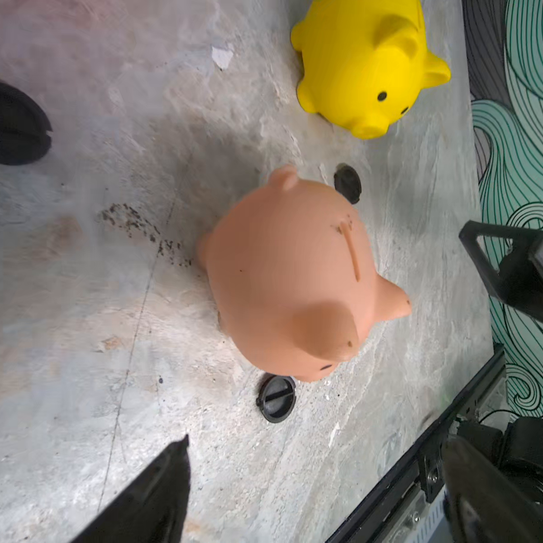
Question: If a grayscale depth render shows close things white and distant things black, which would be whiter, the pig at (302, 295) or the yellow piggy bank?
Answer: The pig

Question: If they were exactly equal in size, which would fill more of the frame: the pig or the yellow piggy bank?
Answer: The pig

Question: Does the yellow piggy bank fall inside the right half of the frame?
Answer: Yes

